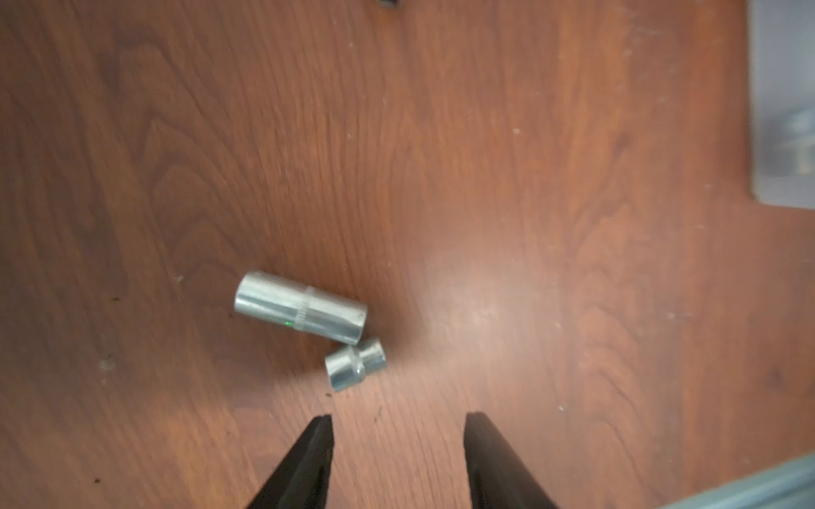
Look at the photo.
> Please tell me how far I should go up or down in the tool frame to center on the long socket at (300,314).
2.3 centimetres up.
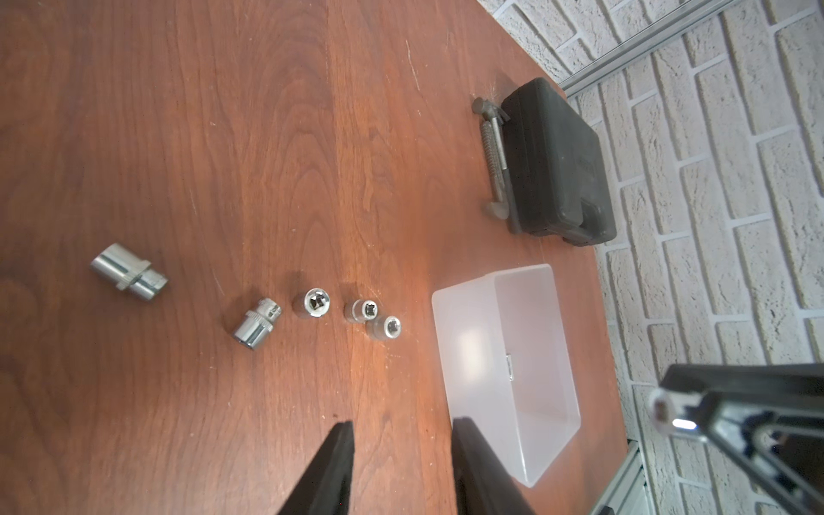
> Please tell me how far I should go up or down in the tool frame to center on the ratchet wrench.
4.1 centimetres up.
